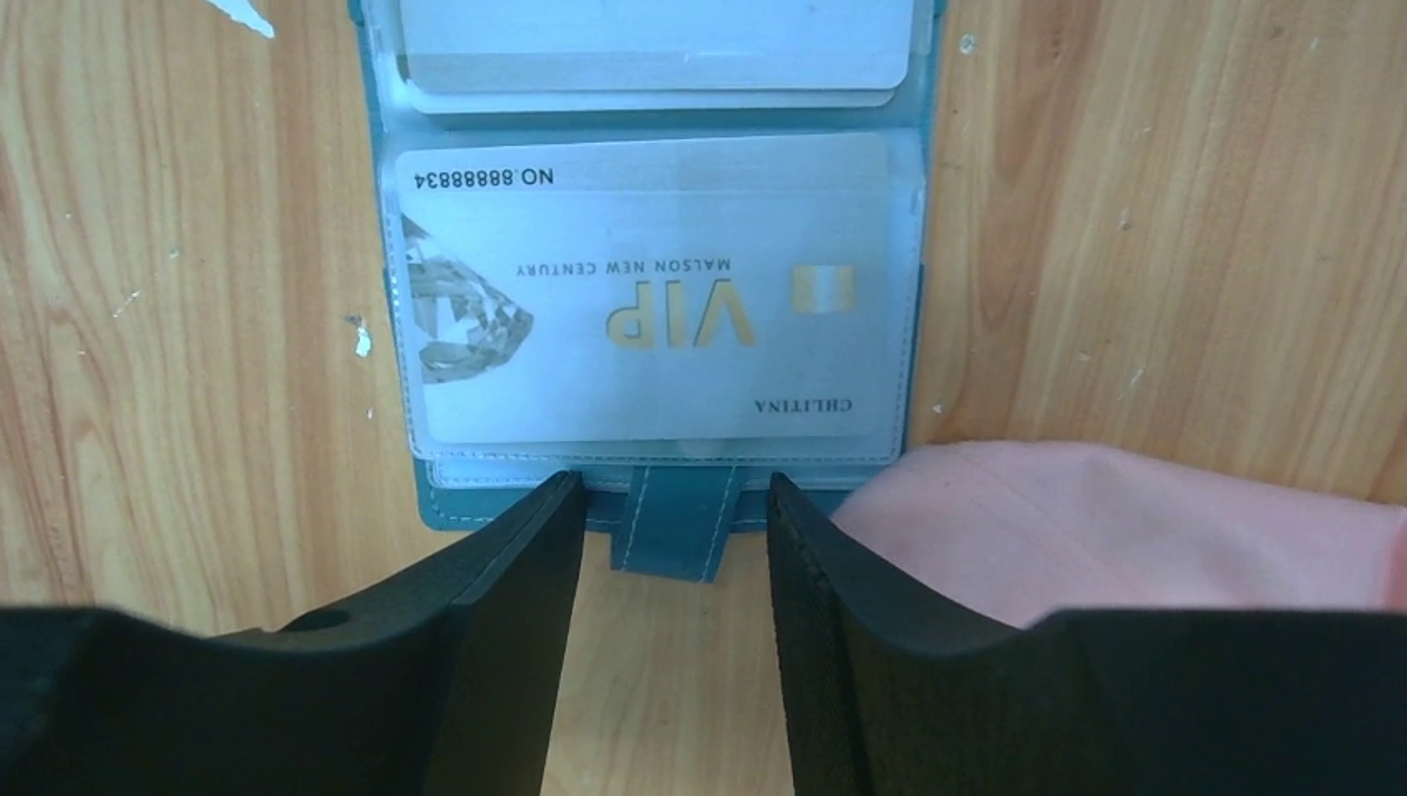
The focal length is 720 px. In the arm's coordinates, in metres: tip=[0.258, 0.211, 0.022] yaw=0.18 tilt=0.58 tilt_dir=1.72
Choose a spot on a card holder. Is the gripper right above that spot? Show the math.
Card holder: pixel (652, 156)
Going straight down, the gripper lands at: (668, 487)
Error right in the image ≈ -0.001 m
Error up in the image ≈ 0.065 m
Image right, in the arm's axes = (cos(yaw), sin(yaw)) = (cos(0.18), sin(0.18)) = (0.984, 0.179)
Image up, in the arm's axes = (-sin(yaw), cos(yaw)) = (-0.179, 0.984)
Move = error right · image right + error up · image up = -0.001 · (0.984, 0.179) + 0.065 · (-0.179, 0.984) = (-0.013, 0.064) m
Goal = tip + move = (0.258, 0.211) + (-0.013, 0.064) = (0.245, 0.275) m
Length of the move = √((-0.013)² + 0.064²) = 0.065 m
Lined up (within 0.02 m)? 0.065 ≥ 0.02, so no
